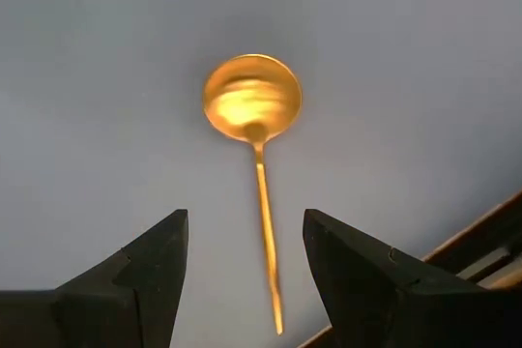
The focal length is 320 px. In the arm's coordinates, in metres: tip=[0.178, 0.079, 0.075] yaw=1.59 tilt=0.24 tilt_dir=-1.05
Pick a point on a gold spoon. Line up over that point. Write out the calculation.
Gold spoon: at (251, 88)
Going straight down, the gripper lands at: (271, 141)
Offset right in the picture ~ -0.010 m
Offset up in the picture ~ 0.033 m
Picture right, in the arm's axes = (cos(yaw), sin(yaw)) = (cos(1.59), sin(1.59)) = (-0.019, 1.000)
Picture up, in the arm's axes = (-sin(yaw), cos(yaw)) = (-1.000, -0.019)
Move = offset right * picture right + offset up * picture up = -0.010 * (-0.019, 1.000) + 0.033 * (-1.000, -0.019) = (-0.033, -0.011) m
Goal = tip + move = (0.178, 0.079) + (-0.033, -0.011) = (0.145, 0.068) m
Distance to move = sqrt((-0.033)**2 + (-0.011)**2) = 0.035 m
Lined up before moving (within 0.02 m)? 0.035 >= 0.02, so no
